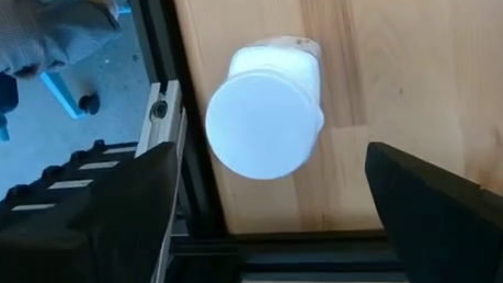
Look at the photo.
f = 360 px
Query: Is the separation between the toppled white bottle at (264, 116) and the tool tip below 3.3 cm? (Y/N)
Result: Y
